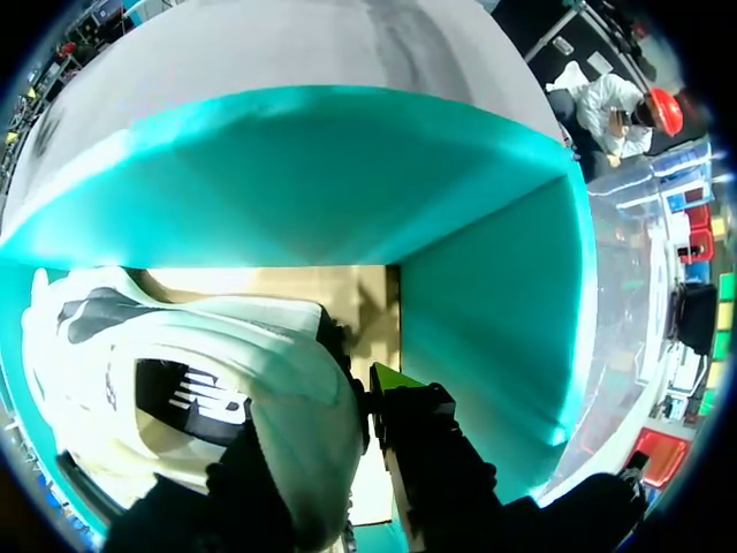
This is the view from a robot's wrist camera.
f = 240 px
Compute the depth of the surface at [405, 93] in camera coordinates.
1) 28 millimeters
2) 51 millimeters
1)

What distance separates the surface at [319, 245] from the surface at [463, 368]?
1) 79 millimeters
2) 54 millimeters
1)

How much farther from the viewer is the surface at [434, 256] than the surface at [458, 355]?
21 millimeters

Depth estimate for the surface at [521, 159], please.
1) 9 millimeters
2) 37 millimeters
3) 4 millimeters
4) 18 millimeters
2)

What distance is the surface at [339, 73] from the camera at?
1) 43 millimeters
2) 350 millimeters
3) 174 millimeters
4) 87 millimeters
3)

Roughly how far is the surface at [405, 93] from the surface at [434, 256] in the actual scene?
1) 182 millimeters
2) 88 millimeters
2)

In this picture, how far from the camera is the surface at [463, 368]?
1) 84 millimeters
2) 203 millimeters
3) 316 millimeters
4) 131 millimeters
1)

